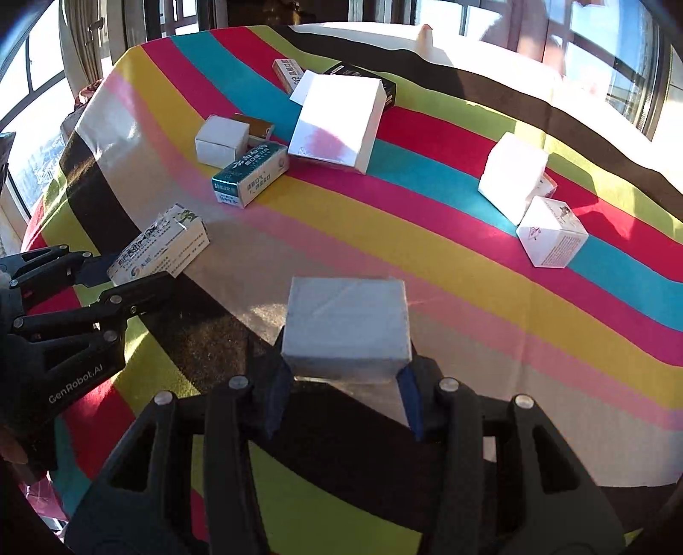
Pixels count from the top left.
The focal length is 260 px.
Query: Estimate the camera's range to the spot at pixel (322, 100). (in cm)
Result: 19.7 centimeters
Query: Which is closer: the spot at pixel (380, 155), the spot at pixel (286, 484)?
Result: the spot at pixel (286, 484)
Query: What's the distance from my viewpoint to the spot at pixel (295, 356)? (in cm)
Result: 8.3 centimeters
Query: Which one is farther, camera-wise: the spot at pixel (272, 376) or the spot at pixel (293, 392)?
Result: the spot at pixel (293, 392)
Query: Checking: how far is the spot at pixel (322, 100) from the spot at pixel (211, 191)? (in cm)
Result: 12.8 centimeters
Query: how far apart the spot at pixel (295, 356) and the spot at pixel (293, 392)
(in cm)
Result: 3.8 centimeters
Query: How far back from the lens is the spot at pixel (211, 191)? (in cm)
Result: 20.6 centimeters
